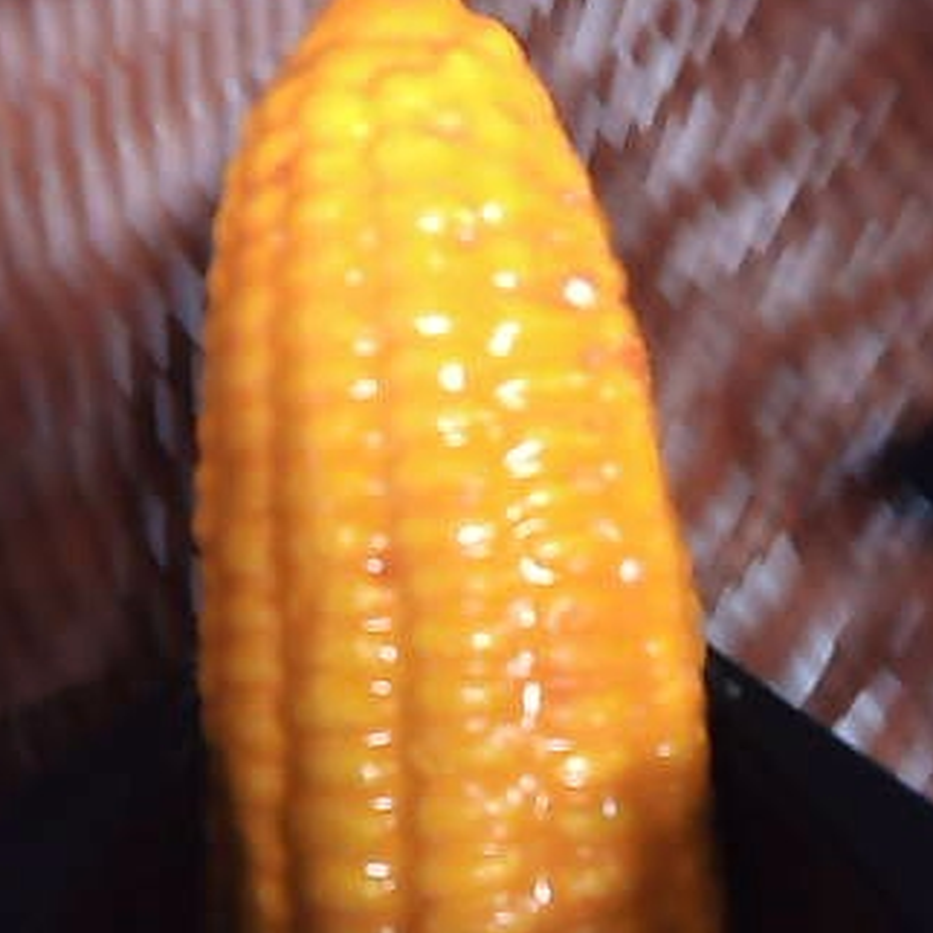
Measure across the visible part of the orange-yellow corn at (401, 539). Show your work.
True span: about 4.3 cm
Edges: (195, 540), (679, 538)
Span in pixels = sqrt((679 - 195)^2 + (540 - 538)^2) = 484 px
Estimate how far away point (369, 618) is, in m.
0.10
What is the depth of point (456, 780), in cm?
10.1
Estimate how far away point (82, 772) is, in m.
0.10
